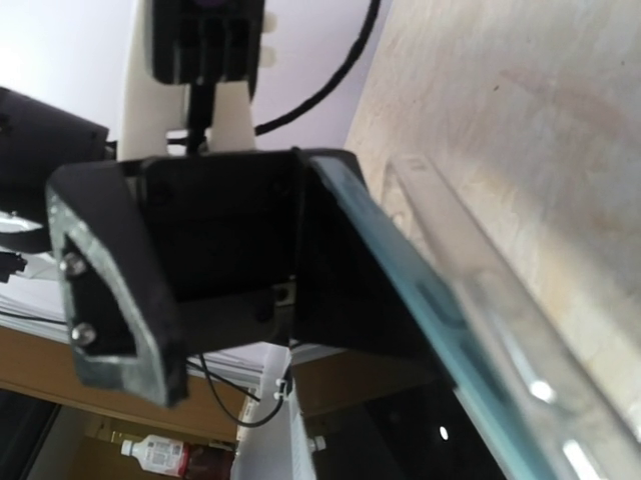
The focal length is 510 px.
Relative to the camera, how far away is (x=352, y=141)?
2.217 ft

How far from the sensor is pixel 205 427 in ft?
5.664

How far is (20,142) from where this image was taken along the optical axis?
0.645 ft

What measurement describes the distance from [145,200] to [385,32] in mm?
573

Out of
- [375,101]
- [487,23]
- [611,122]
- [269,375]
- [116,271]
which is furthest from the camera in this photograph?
[269,375]

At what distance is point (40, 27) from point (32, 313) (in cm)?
49.4

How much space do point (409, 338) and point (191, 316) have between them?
0.261 ft

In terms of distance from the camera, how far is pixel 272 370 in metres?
0.808

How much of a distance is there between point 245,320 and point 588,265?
0.422ft

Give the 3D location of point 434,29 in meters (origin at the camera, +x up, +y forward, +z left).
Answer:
(0.191, 0.436, -0.107)

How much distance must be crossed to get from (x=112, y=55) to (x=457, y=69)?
536 mm

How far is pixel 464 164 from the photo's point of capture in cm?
31.2

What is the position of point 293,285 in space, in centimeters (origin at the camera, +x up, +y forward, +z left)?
(-1.6, 18.1, 0.8)

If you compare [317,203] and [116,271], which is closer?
[116,271]

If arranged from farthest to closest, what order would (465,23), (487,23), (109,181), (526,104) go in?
1. (465,23)
2. (487,23)
3. (526,104)
4. (109,181)

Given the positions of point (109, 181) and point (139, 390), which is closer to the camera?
point (139, 390)

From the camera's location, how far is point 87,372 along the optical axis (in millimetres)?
135

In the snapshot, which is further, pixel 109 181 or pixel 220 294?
pixel 220 294

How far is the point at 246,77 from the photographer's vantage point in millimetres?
156

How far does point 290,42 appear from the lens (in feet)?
2.298

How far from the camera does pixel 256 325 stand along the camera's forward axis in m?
0.176

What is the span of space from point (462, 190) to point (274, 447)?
1.541 feet

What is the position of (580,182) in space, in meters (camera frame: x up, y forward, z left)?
(0.024, 0.195, -0.109)
